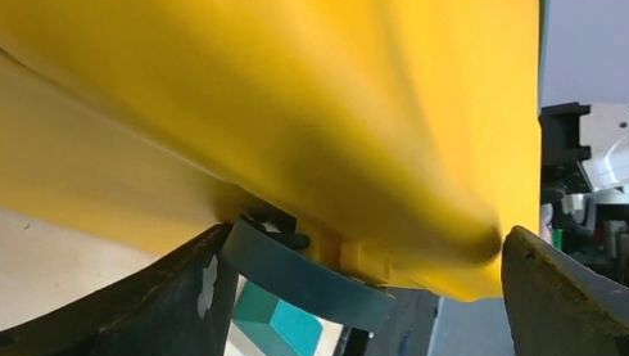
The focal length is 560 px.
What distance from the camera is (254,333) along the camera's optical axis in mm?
295

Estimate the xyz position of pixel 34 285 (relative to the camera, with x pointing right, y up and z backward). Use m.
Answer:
(-0.097, -0.037, -0.202)

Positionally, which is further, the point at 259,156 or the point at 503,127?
the point at 503,127

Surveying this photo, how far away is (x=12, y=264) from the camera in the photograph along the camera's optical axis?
7.71 inches

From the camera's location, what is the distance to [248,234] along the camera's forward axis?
12.1 cm

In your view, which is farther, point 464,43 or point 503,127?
point 503,127

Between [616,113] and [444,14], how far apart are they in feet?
1.376

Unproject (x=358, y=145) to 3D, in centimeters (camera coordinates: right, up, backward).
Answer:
(0.8, 0.6, -9.6)

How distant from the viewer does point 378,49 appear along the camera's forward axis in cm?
9.8

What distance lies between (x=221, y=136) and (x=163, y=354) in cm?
4.1

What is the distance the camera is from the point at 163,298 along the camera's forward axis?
0.099 metres

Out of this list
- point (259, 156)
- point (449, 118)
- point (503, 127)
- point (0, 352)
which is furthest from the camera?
point (503, 127)

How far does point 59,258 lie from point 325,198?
14.3 cm

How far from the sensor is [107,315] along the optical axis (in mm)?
88

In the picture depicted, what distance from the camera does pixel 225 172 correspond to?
0.095 metres

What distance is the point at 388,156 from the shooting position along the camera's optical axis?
101 millimetres

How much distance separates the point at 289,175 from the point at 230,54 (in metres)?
0.028

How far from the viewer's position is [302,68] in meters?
0.082

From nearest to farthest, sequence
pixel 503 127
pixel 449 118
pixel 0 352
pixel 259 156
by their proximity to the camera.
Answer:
pixel 0 352, pixel 259 156, pixel 449 118, pixel 503 127

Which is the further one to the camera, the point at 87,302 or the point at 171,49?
the point at 87,302

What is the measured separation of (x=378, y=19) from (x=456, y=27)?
0.040 metres

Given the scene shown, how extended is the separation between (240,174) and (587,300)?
0.203ft

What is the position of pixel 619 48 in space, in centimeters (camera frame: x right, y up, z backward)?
(43.5, 18.5, -74.9)
